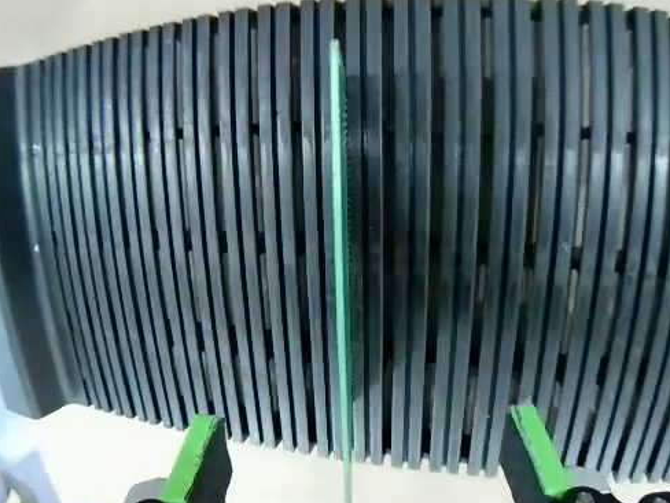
### The surface at (603, 369) — depth (cm)? Digits only.
16.1

### How far from the camera would you say the rack at (644, 220) is (cm)? Digits only.
14.4

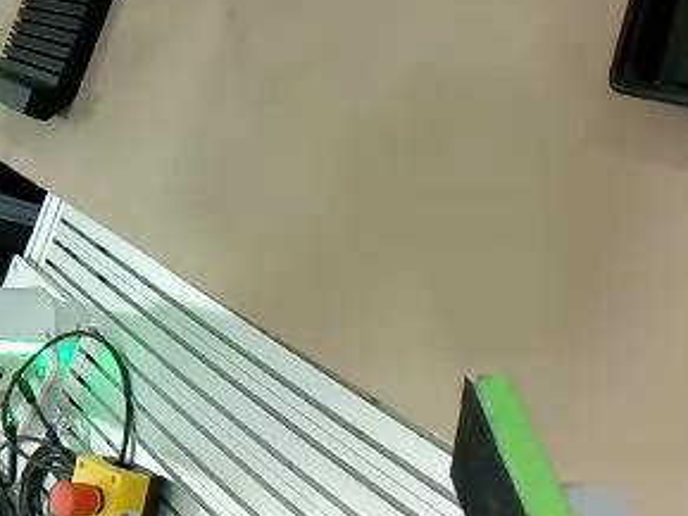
### The surface at (646, 424) — depth (cm)? Digits only.
39.6

### How far from the camera would you say the surface at (498, 422) is (cm)? Digits only.
12.5

